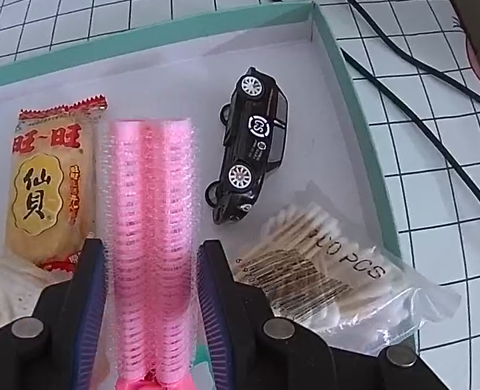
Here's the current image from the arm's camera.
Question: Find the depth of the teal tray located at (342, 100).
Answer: About 20.1 cm.

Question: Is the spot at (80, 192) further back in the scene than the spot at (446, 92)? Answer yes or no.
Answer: No.

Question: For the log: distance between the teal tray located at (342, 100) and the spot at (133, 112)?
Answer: About 11.4 cm.

